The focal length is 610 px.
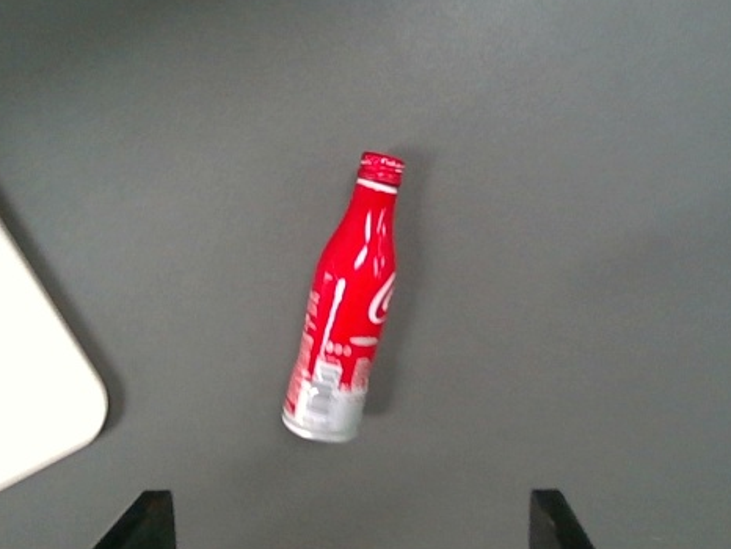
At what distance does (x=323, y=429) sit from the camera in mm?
392

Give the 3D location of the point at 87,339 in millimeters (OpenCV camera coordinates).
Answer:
(-203, 48, 443)

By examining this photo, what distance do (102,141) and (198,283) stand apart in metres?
0.117

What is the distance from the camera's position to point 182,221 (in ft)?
1.420

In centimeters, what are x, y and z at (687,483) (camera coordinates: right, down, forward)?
(24.1, 15.6, 43.6)

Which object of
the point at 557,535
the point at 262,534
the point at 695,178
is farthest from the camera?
the point at 262,534

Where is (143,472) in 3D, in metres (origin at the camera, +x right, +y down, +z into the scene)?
(-0.167, 0.150, 0.455)

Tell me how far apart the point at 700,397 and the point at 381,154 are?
0.290 metres

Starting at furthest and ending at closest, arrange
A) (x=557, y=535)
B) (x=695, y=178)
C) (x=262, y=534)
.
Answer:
(x=262, y=534) > (x=695, y=178) > (x=557, y=535)

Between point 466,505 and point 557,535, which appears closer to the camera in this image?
point 557,535

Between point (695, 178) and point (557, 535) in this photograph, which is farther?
point (695, 178)

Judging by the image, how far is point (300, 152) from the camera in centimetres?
42.3

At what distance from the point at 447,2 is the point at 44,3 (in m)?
0.270

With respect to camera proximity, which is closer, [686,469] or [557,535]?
[557,535]

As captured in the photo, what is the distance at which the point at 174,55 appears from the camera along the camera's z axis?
0.416 meters

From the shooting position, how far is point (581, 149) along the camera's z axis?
0.410m

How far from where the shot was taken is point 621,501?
1.441ft

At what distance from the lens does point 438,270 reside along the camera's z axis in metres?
0.431

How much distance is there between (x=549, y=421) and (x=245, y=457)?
227mm

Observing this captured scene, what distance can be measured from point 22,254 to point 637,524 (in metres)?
0.493

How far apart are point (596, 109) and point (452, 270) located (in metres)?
0.146

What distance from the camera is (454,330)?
1.430 feet

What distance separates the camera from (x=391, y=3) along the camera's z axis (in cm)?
40.3
